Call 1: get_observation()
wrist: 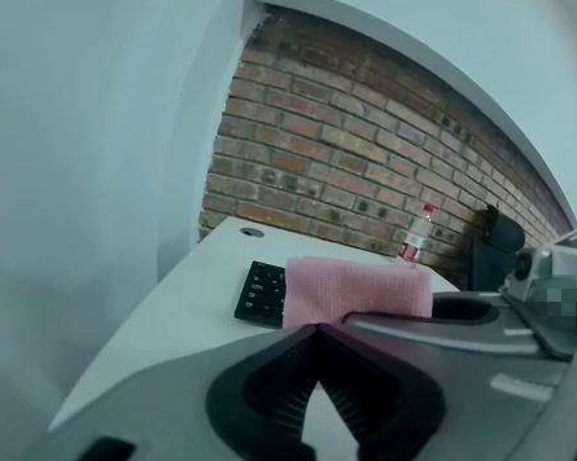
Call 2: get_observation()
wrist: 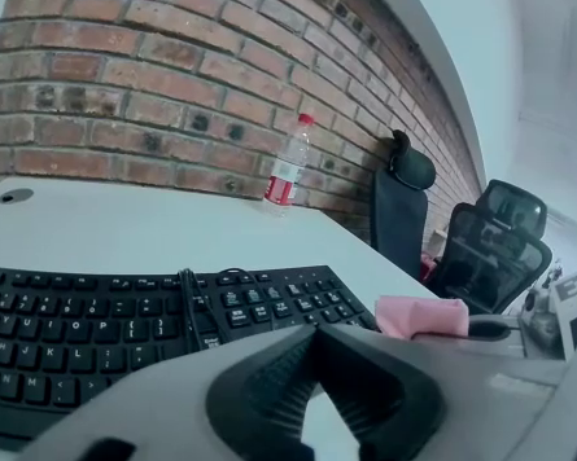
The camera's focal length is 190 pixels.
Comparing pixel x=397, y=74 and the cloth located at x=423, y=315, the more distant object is pixel x=397, y=74.
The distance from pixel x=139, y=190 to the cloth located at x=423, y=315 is 484 millimeters.
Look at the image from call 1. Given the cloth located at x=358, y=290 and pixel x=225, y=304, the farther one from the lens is pixel x=225, y=304.
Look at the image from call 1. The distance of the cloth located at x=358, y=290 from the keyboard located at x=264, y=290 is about 180 millimeters.
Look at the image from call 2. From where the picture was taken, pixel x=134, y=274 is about 174 millimeters away.
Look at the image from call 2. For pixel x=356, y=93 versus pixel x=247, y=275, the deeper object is pixel x=356, y=93.
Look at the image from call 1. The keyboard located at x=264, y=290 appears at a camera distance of 265 millimeters.
